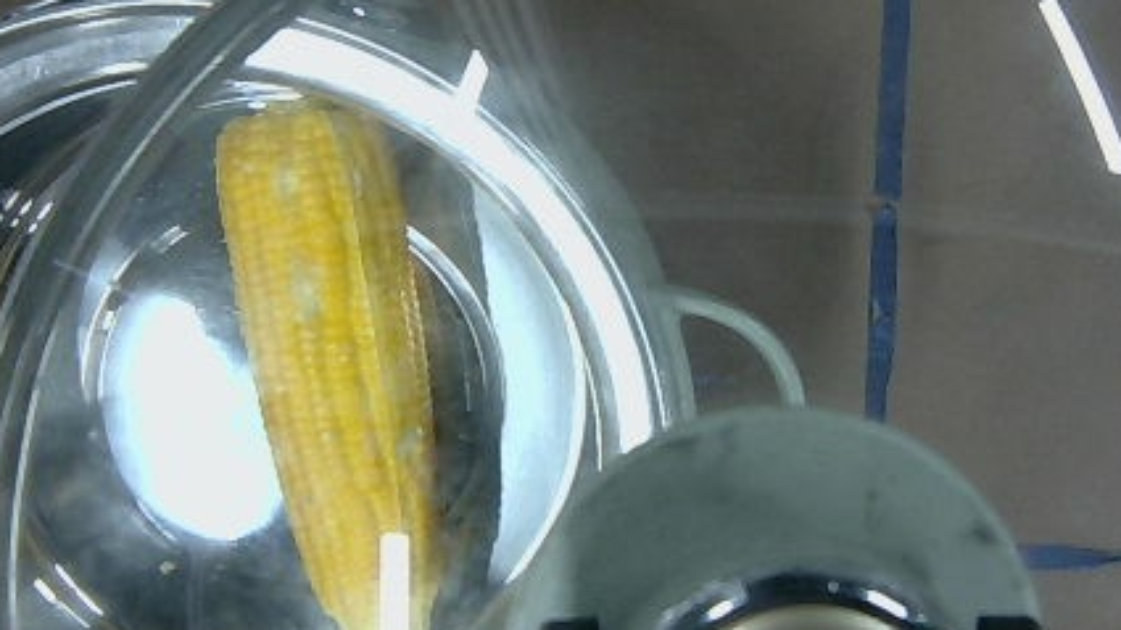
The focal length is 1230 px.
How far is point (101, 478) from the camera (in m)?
0.336
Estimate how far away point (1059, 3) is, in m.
0.439
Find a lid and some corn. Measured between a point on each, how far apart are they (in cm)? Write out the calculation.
Lid: pixel (921, 96), depth ~ 44.0 cm
Corn: pixel (307, 177), depth ~ 33.2 cm
Offset in the image plane ~ 18.9 cm
Depth offset = 44.0 - 33.2 = 10.8 cm
Total distance = sqrt(offset in the image plane**2 + depth offset**2) = sqrt(18.9**2 + 10.8**2) = 21.8 cm
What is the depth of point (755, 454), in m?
0.156
